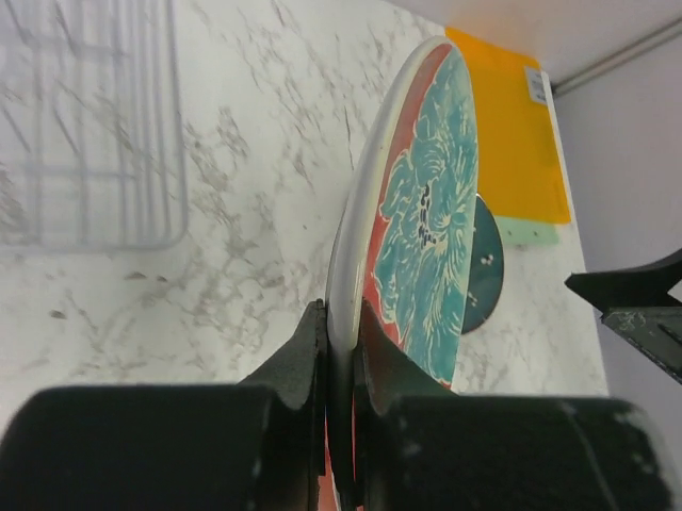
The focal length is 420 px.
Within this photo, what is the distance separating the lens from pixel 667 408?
0.730 meters

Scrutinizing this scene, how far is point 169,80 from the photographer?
40.0 centimetres

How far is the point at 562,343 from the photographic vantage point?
688 millimetres

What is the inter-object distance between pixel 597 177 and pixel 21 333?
3.038 feet

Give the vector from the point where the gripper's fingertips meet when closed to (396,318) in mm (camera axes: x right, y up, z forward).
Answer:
(26, -11, 52)

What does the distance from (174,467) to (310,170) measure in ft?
1.495

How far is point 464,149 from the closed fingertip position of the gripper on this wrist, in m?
0.132

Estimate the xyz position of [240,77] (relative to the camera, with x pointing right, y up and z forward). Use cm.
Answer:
(-11.4, 19.2, 44.3)

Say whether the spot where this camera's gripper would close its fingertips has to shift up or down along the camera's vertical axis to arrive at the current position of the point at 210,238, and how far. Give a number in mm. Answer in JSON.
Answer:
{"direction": "up", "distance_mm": 35}

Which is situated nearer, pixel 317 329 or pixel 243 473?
pixel 243 473

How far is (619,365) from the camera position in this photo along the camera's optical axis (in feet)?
2.585

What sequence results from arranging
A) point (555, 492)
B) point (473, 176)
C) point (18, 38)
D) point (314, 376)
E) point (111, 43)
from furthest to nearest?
point (111, 43), point (18, 38), point (473, 176), point (314, 376), point (555, 492)

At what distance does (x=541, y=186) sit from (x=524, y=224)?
96mm

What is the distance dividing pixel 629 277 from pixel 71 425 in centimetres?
45.4

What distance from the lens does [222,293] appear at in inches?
15.37

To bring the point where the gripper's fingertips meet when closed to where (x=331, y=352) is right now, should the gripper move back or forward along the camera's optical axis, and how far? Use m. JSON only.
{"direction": "back", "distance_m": 0.051}

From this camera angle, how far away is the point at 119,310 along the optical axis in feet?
1.119

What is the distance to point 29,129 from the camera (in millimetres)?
328

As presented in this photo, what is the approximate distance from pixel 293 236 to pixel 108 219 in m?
0.173

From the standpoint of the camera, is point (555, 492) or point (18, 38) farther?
point (18, 38)

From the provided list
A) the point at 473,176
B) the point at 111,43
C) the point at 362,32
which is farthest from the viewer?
the point at 362,32

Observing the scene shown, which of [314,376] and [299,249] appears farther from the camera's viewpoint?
[299,249]

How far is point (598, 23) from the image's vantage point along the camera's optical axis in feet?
2.289

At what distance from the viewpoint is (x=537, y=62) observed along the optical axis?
78.7 cm

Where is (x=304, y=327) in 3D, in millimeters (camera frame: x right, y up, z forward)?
(-12, -19, 114)

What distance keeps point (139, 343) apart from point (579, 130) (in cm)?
88.8

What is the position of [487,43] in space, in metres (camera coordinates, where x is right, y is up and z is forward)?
(0.242, 0.370, 0.716)
